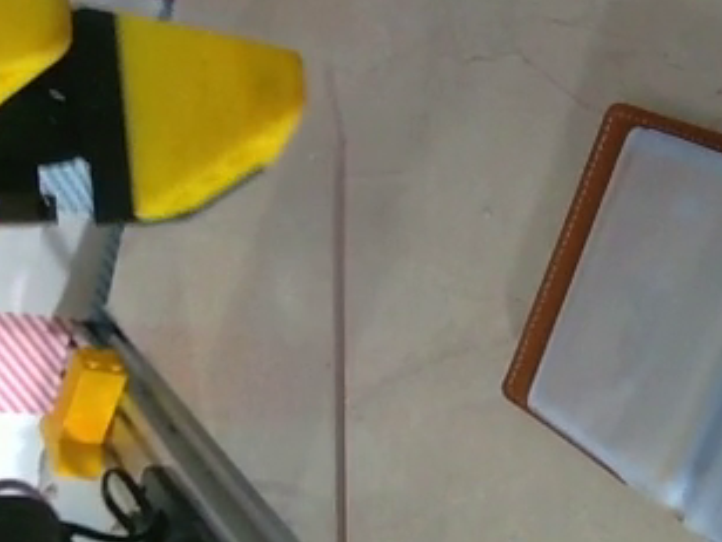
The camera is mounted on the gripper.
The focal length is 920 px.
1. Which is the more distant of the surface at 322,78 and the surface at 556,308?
surface at 322,78
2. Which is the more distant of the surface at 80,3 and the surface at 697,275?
surface at 80,3
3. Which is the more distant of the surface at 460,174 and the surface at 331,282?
surface at 331,282
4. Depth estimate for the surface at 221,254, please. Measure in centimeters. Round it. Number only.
53
